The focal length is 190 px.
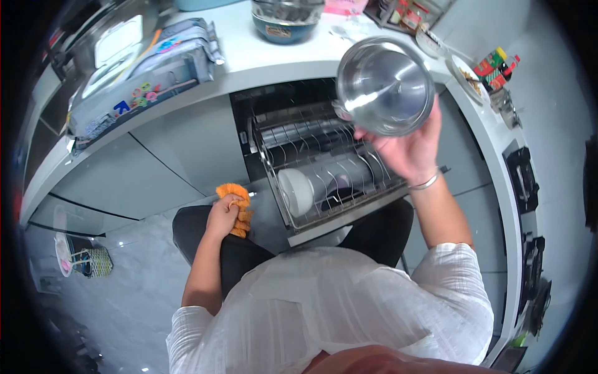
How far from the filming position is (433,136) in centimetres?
19.3

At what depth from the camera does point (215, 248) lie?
392 mm

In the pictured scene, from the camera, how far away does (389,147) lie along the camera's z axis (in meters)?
0.258

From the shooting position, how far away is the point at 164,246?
86.0 centimetres

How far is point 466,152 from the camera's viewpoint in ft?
1.637

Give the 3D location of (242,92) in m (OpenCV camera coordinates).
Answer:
(-0.123, -0.177, 0.326)

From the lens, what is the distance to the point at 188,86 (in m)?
0.188

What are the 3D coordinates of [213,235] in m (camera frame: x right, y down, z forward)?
(-0.219, 0.120, 0.401)

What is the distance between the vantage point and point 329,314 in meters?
0.204

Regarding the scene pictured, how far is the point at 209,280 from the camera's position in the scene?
13.54 inches

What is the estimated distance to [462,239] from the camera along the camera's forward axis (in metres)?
0.261
